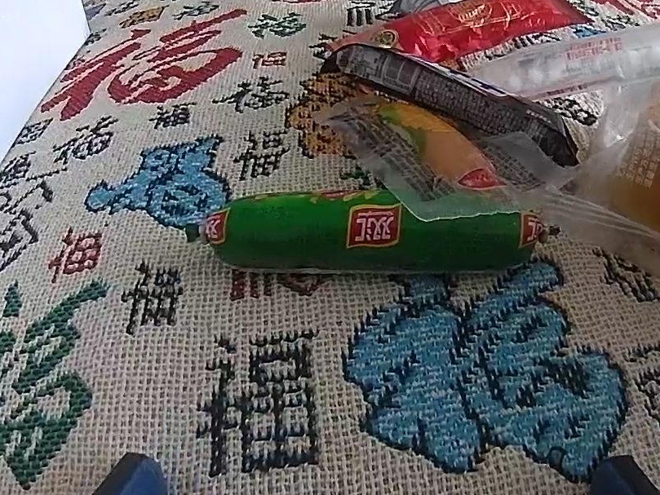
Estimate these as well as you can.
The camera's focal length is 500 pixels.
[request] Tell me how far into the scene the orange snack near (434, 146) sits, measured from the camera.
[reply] ~0.152 m
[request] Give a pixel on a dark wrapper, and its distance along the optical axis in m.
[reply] (450, 97), 0.175 m
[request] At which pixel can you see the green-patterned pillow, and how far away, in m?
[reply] no green-patterned pillow in view
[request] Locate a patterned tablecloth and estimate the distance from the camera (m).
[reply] (287, 407), 0.123 m
